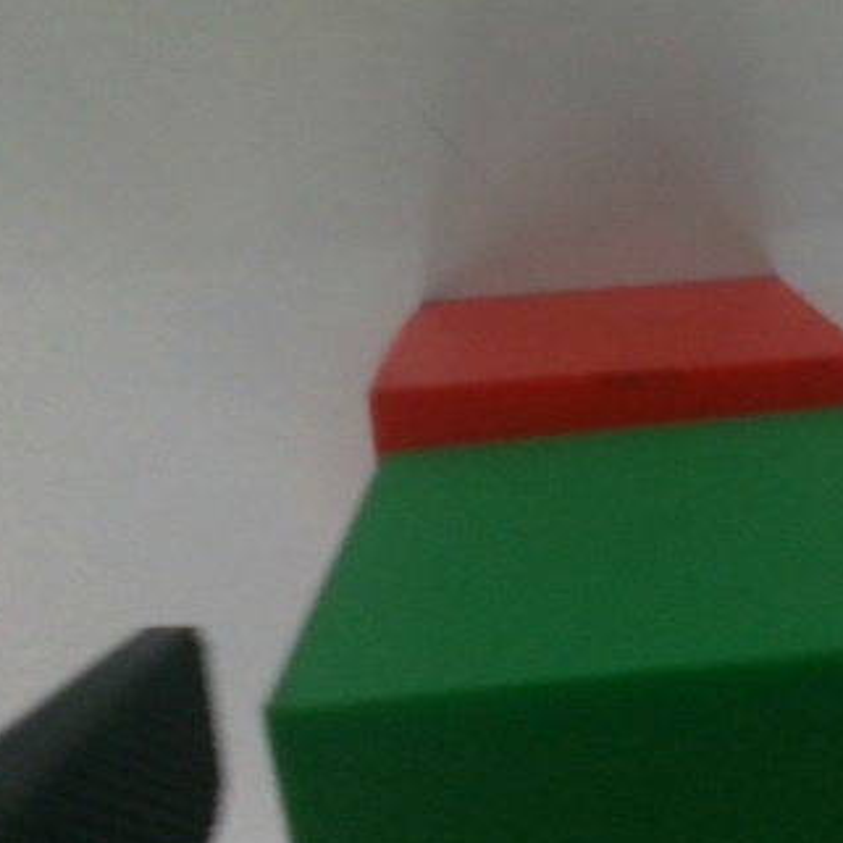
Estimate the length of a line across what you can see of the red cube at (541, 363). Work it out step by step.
True size ≈ 5.4 cm
Edges: (375, 381), (842, 331)
Apparent size = √((842 - 375)² + (381 - 331)²) = 470 px
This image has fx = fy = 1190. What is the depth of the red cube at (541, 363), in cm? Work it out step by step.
Depth = focal length × true size / apparent size = 1190 × 5.4 / 470 = 13.7 cm
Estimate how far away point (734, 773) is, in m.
0.08
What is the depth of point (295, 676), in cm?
8.5
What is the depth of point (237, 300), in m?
0.16
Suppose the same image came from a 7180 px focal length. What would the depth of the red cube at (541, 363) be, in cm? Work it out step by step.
Depth = focal length × true size / apparent size = 7180 × 5.4 / 470 = 82.5 cm
